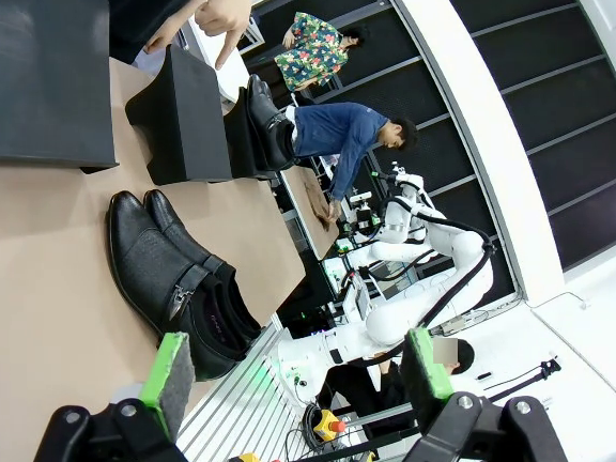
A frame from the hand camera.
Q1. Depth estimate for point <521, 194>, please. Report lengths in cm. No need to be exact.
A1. 432 cm

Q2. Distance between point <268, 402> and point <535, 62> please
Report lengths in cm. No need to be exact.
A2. 511 cm

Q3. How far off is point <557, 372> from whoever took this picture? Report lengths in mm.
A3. 2931 mm

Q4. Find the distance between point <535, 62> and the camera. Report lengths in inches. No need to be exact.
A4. 161 in

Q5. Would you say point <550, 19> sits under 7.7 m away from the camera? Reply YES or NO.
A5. YES

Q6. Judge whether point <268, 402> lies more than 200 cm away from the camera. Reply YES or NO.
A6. NO

